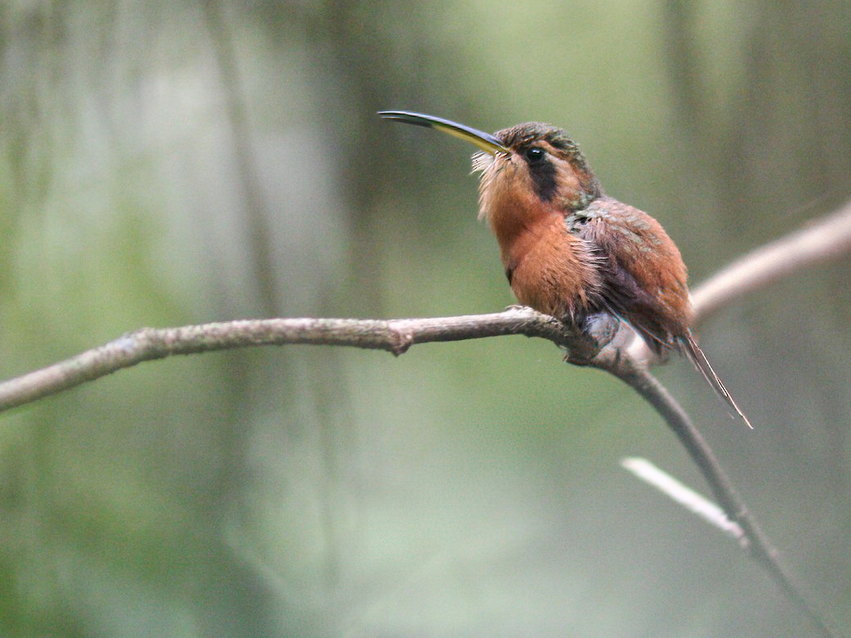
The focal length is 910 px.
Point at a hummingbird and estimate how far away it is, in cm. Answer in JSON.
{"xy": [577, 240], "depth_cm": 15.2}
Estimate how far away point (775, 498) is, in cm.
19.2
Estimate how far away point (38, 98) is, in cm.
16.8
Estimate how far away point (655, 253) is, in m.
0.153
